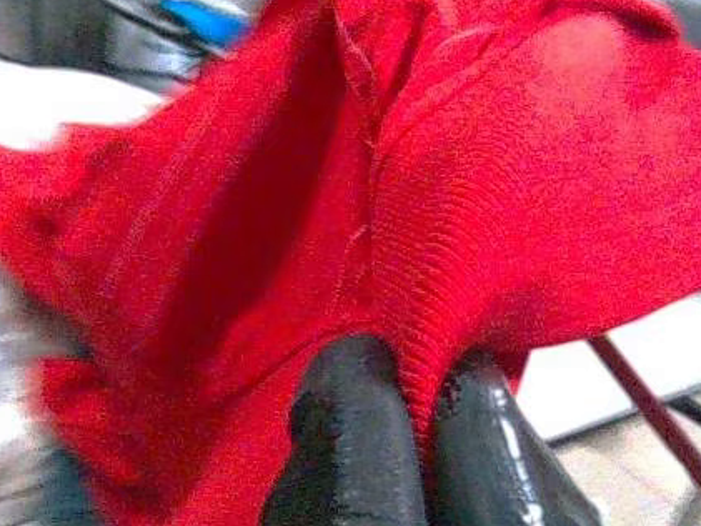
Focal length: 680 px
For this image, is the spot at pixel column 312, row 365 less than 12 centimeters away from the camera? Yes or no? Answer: Yes
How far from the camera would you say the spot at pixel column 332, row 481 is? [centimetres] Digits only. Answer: 6.0
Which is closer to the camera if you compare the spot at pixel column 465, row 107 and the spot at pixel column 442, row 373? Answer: spot at pixel column 442, row 373
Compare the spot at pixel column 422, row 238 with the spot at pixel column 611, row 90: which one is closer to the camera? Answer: spot at pixel column 422, row 238
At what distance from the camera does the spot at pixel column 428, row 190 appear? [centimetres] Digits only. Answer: 9.4
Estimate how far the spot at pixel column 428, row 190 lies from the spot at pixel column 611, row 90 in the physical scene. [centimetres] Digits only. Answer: 5.7
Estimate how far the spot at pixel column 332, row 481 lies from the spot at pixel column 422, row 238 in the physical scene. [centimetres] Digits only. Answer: 3.7
